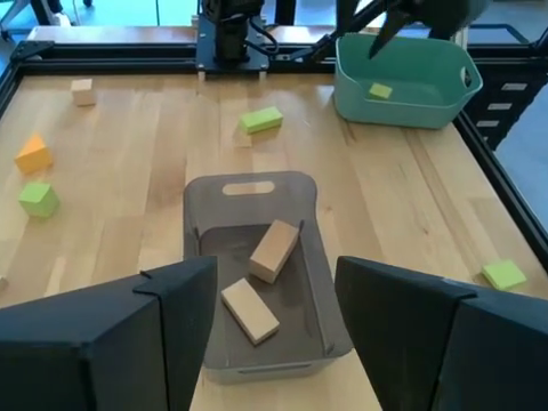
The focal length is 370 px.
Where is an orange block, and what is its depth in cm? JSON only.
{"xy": [32, 160], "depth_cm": 49.6}
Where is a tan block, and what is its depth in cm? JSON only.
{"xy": [256, 319], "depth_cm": 36.2}
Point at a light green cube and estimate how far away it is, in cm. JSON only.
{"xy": [505, 275], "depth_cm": 40.3}
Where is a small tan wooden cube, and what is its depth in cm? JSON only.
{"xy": [83, 91], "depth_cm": 58.6}
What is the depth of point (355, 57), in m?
0.620
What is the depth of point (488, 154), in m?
0.542
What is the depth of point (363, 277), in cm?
9.0
